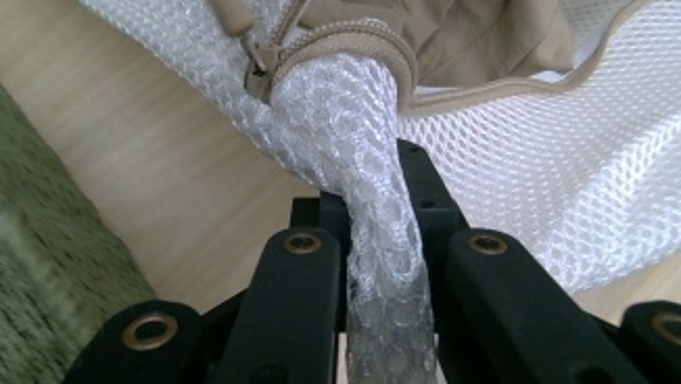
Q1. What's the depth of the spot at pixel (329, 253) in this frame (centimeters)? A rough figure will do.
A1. 7

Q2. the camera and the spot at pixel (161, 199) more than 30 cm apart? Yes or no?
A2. No.

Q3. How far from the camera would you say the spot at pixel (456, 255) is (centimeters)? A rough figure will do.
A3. 7

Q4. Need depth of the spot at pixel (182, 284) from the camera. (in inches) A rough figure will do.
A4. 8

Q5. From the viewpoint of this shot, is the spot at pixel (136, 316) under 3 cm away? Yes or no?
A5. No.

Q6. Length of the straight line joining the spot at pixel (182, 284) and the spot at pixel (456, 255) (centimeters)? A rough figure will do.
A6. 17

